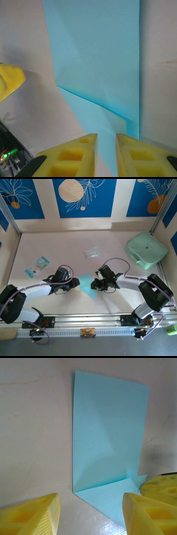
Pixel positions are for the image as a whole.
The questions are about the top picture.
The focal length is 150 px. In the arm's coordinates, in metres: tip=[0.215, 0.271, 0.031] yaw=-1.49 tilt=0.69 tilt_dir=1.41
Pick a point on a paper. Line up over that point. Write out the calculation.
Paper: at (98, 59)
Where the gripper would land: (123, 126)
Offset right in the image: about -0.023 m
Offset up in the image: about 0.048 m
Image right, in the arm's axes = (cos(yaw), sin(yaw)) = (cos(-1.49), sin(-1.49)) = (0.081, -0.997)
Image up, in the arm's axes = (-sin(yaw), cos(yaw)) = (0.997, 0.081)
Move = offset right * image right + offset up * image up = -0.023 * (0.081, -0.997) + 0.048 * (0.997, 0.081) = (0.046, 0.027) m
Target = tip + move = (0.215, 0.271) + (0.046, 0.027) = (0.261, 0.298) m
Length of the move = sqrt(0.046^2 + 0.027^2) = 0.053 m
Already lined up (within 0.02 m)? 0.053 >= 0.02, so no
